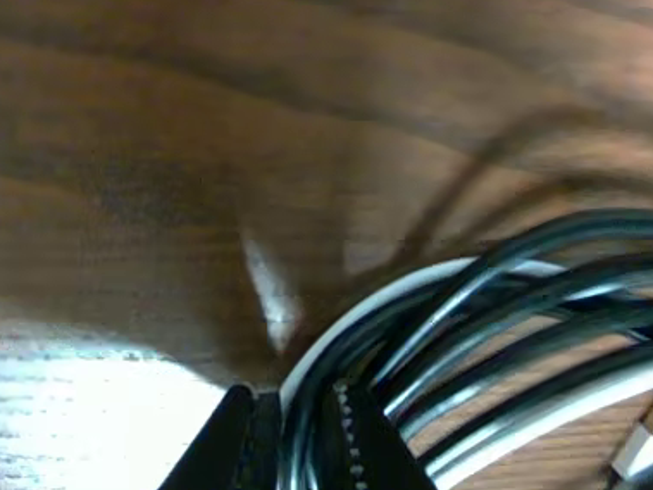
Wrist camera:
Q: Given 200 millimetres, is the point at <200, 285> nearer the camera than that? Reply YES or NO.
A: YES
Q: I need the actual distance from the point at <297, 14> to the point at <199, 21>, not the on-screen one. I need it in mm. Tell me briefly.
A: Estimated: 14 millimetres.
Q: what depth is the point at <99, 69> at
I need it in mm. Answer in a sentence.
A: It's roughly 73 millimetres from the lens.
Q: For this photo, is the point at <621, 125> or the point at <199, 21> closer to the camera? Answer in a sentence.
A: The point at <199, 21> is nearer.
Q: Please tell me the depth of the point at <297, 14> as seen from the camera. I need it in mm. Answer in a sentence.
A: I'd say 77 millimetres.
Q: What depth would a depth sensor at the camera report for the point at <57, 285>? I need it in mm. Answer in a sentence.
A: The point at <57, 285> sits about 84 millimetres away.
